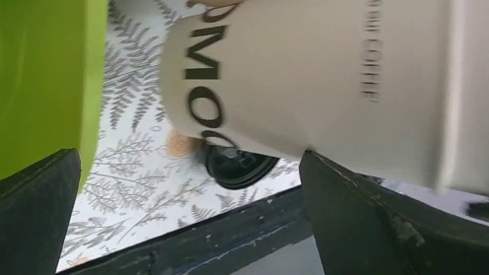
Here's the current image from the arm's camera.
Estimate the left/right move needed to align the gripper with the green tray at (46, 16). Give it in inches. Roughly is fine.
Around 2 in left.
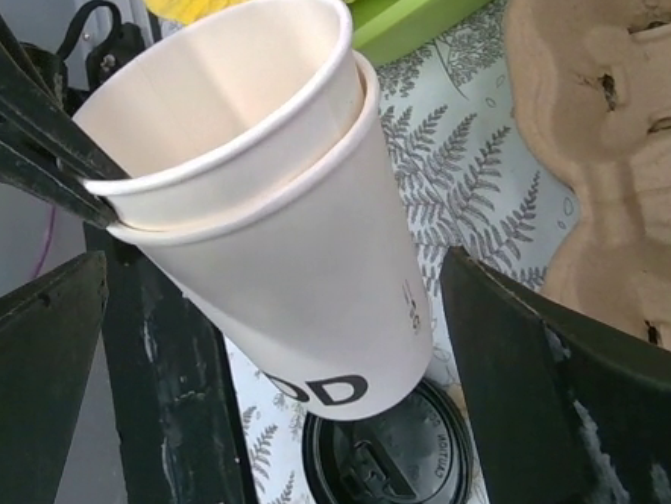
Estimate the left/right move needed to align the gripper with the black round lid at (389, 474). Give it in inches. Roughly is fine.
Around 2 in right.
